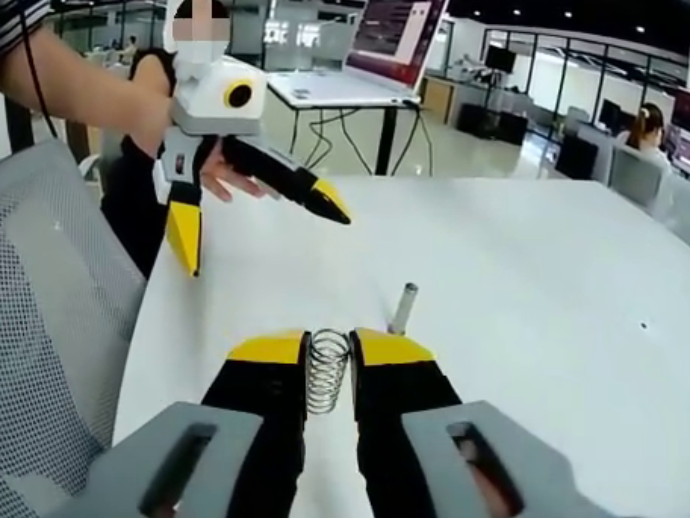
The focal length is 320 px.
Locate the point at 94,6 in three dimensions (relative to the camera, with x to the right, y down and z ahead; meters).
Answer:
(-4.419, -4.217, 2.976)

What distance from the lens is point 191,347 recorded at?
0.249m

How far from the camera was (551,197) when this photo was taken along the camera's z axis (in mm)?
699

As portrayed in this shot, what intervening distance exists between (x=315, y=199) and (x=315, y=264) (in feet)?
0.380

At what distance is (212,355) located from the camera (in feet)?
0.814

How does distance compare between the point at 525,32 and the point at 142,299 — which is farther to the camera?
the point at 525,32

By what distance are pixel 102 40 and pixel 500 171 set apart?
658.2cm

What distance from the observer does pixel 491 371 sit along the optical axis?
26.9 centimetres

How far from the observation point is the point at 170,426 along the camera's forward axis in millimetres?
57

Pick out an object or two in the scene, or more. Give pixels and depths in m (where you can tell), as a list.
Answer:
- grey mesh chair (5, 326)
- spring (329, 371): 0.126 m
- pin (403, 309): 0.288 m

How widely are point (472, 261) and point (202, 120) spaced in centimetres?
38.1

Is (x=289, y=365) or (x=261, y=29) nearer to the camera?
(x=289, y=365)

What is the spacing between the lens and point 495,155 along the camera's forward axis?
369.9 centimetres

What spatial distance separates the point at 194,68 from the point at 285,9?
5.667 m

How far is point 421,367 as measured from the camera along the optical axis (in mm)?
91

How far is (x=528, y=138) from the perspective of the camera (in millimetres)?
4366

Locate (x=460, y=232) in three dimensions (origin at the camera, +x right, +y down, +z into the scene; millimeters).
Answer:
(187, -38, 495)

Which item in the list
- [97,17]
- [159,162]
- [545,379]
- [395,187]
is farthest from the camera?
[97,17]
